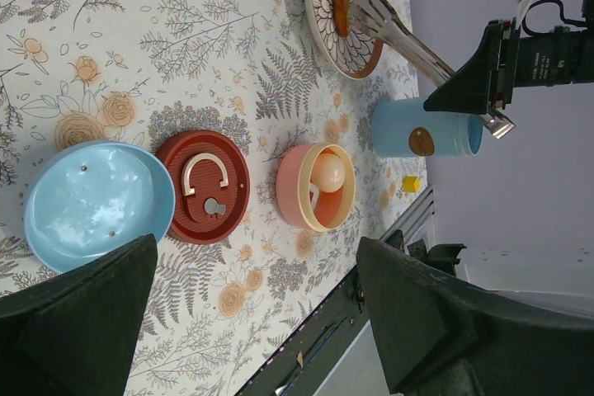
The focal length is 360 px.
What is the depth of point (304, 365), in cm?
52.4
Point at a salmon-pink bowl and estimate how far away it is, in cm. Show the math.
Location: (315, 223)
Edges: (315, 143), (315, 230)
Apparent span = 230 - 143 = 87 px
True span: about 10.7 cm
Depth = focal length * true span / apparent span = 360 * 10.7 / 87 = 44.3 cm
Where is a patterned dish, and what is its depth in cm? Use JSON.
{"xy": [354, 51], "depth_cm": 55.2}
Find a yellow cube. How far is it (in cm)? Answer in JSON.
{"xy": [410, 183], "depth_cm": 74.9}
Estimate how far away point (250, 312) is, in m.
0.438
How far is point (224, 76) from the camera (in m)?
0.387
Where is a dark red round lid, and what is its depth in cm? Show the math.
Location: (200, 157)
Edges: (197, 130), (214, 242)
Apparent span = sqrt((214 - 197)^2 + (242 - 130)^2) = 113 px
True span: about 11.3 cm
Depth = focal length * true span / apparent span = 360 * 11.3 / 113 = 36.0 cm
